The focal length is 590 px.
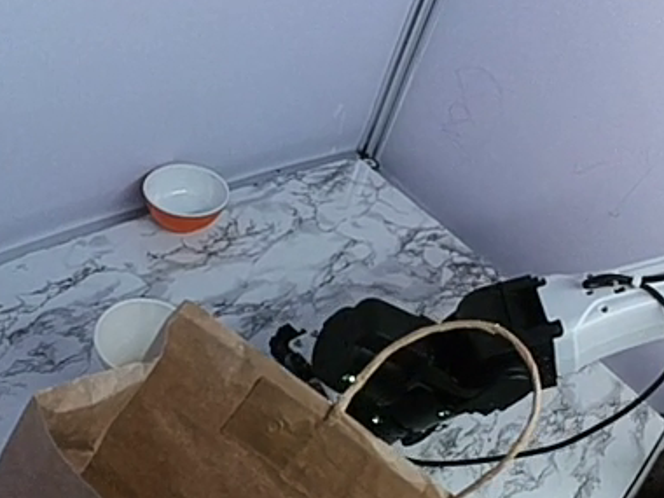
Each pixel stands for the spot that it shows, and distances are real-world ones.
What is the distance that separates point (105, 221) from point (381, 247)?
1.326ft

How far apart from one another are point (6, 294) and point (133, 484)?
45.3 cm

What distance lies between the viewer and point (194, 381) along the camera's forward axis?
0.893ft

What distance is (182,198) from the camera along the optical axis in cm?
81.2

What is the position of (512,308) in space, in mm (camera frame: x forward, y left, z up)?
(409, -130, -42)

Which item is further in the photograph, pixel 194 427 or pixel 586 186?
pixel 586 186

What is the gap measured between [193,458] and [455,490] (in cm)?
40.1

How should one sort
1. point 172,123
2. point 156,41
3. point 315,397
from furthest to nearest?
point 172,123, point 156,41, point 315,397

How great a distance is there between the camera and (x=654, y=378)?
82.8 centimetres

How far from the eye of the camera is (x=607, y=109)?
0.783 metres

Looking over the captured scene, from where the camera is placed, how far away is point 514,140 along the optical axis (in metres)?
0.913

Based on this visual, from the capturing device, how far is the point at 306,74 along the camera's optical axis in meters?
0.895

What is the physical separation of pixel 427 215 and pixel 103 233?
525 millimetres

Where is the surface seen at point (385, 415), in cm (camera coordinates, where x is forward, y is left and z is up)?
(44.6, -4.1, -12.9)

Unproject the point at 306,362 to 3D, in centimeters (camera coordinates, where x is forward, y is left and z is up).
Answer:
(51.3, 2.3, -10.0)

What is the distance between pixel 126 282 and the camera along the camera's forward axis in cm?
70.1

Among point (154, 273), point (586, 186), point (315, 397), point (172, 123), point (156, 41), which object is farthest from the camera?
point (586, 186)

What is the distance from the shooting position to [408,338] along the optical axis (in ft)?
1.325

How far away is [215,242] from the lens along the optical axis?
0.799m

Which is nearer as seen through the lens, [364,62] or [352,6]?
[352,6]

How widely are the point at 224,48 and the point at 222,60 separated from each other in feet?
0.062

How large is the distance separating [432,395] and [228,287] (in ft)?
1.258

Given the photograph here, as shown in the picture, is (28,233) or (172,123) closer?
(28,233)
